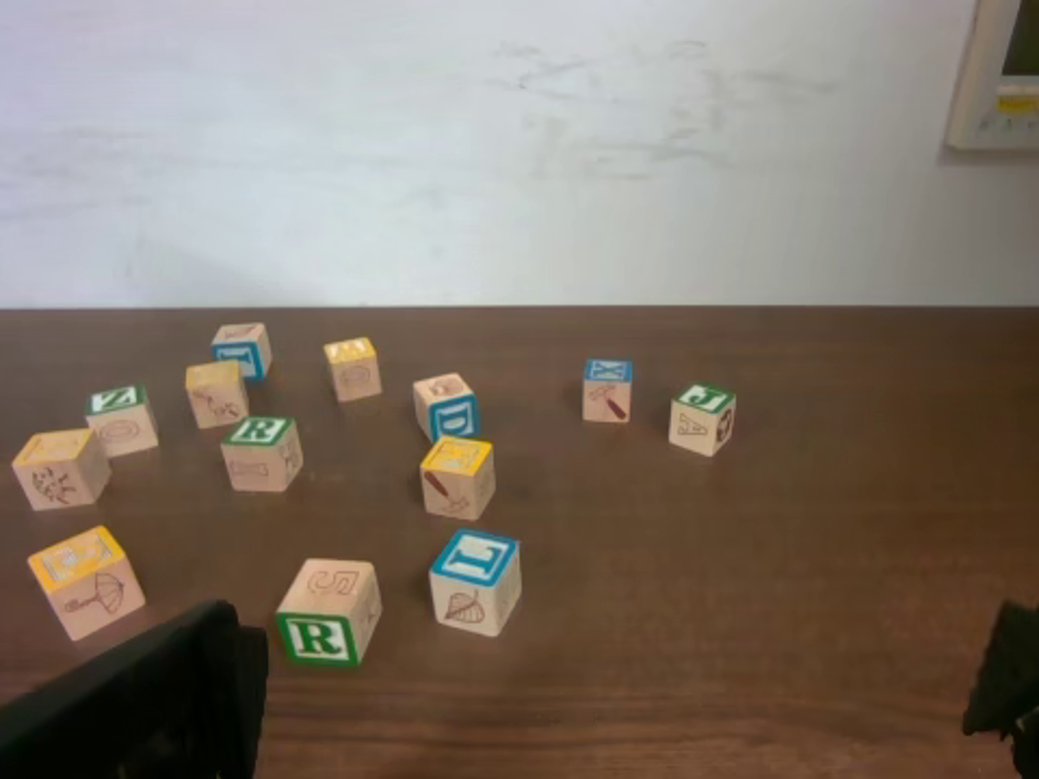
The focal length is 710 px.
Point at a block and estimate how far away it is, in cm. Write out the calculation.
Position in the image: (85, 574)
Edges: (68, 540), (109, 623)
Size in pixels = sqrt((109 - 68)**2 + (623 - 540)**2) = 93 px
True size ~ 4.1 cm
Depth = focal length * true size / size in pixels = 710 * 4.1 / 93 = 31.3 cm
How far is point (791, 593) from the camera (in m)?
0.33
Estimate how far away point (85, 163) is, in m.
0.55
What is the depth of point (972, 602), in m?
0.33
